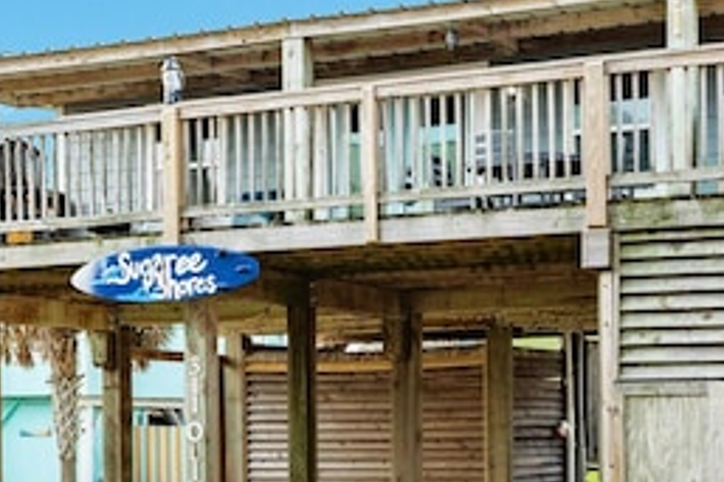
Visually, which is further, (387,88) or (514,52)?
(514,52)

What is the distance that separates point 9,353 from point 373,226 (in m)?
15.5

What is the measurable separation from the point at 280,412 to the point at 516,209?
7357 millimetres

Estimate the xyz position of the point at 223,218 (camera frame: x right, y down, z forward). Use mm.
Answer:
(-1097, -179, 12630)

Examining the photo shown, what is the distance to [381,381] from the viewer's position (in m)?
17.5

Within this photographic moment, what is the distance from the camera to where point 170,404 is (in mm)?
30301

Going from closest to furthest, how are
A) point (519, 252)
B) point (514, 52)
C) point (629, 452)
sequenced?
point (629, 452), point (519, 252), point (514, 52)

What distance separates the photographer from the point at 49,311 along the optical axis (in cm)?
1609

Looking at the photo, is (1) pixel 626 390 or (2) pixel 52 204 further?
(2) pixel 52 204

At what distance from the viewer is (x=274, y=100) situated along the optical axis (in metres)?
12.2

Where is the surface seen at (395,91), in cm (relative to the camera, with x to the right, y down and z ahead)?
(25, -110, 1177)

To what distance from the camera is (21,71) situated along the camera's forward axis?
51.6 feet

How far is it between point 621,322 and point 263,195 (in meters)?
3.56

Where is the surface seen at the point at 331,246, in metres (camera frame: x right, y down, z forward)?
(-0.23, 0.04, 12.03)

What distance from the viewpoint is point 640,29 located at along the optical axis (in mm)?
14733

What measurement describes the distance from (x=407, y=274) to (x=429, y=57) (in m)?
2.47

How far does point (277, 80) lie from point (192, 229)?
3.99 metres

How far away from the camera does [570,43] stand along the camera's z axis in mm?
15214

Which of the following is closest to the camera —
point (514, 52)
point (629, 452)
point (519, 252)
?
point (629, 452)

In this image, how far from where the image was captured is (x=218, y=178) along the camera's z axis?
41.4 feet

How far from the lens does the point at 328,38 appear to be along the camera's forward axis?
14844 mm

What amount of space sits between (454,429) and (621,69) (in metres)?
7.44
